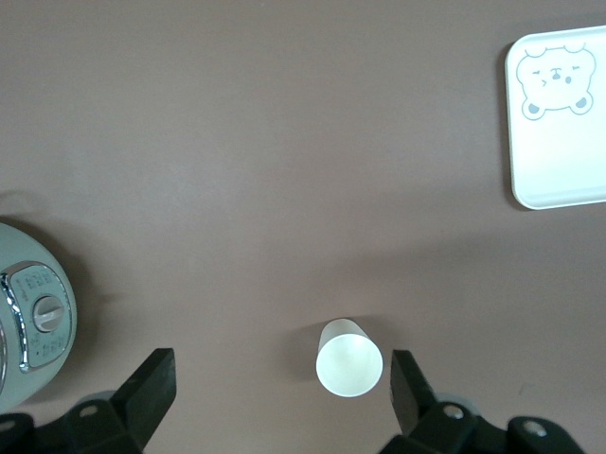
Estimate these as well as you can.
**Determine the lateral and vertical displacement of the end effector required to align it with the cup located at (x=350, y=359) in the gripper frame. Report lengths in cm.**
6.1 cm right / 10.6 cm down.

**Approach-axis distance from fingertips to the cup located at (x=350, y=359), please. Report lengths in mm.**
244 mm.

